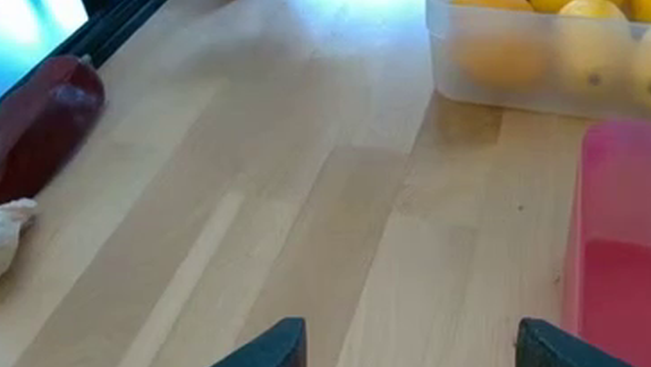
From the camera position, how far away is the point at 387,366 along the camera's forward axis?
0.802ft

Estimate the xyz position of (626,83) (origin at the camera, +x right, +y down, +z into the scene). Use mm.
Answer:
(175, -58, 330)

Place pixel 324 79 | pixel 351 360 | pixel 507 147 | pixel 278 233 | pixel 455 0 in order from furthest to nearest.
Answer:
1. pixel 324 79
2. pixel 455 0
3. pixel 507 147
4. pixel 278 233
5. pixel 351 360

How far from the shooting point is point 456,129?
35.4 cm

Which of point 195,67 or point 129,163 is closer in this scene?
point 129,163

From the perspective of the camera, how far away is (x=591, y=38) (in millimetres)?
320

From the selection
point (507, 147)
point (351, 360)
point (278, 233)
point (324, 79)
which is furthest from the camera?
point (324, 79)

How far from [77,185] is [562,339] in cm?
31.7

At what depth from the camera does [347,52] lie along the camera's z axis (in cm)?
42.6

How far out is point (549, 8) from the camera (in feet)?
1.309

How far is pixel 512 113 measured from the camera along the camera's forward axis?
36.1 cm

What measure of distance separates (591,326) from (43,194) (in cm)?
30.3

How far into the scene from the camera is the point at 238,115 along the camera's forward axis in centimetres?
38.3

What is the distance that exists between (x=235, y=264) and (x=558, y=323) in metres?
0.159

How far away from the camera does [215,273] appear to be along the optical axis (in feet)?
0.957

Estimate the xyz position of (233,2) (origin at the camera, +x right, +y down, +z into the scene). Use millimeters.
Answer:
(-74, -145, 493)

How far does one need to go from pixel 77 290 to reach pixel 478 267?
7.82 inches

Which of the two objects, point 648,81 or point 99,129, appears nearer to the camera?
point 648,81

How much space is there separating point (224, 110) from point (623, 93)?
0.246 metres

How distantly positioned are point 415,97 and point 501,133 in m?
0.063

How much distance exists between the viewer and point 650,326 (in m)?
0.244

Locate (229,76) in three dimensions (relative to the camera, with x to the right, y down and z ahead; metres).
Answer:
(-0.065, -0.073, 0.416)
